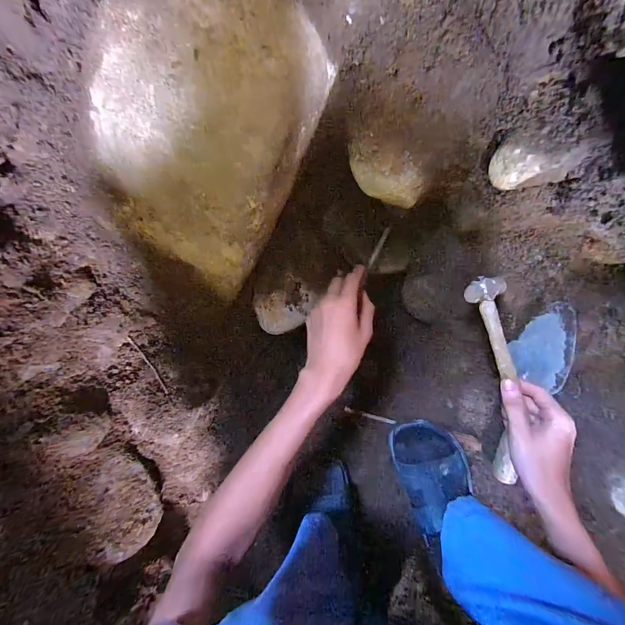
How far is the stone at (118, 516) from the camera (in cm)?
44.0
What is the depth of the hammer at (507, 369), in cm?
41.0
